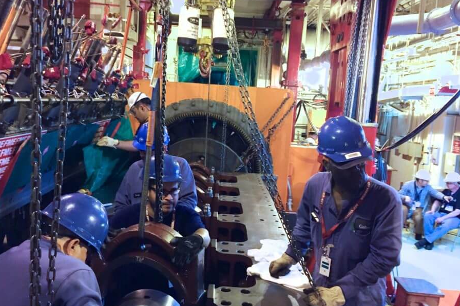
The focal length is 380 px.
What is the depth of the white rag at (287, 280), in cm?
223.0
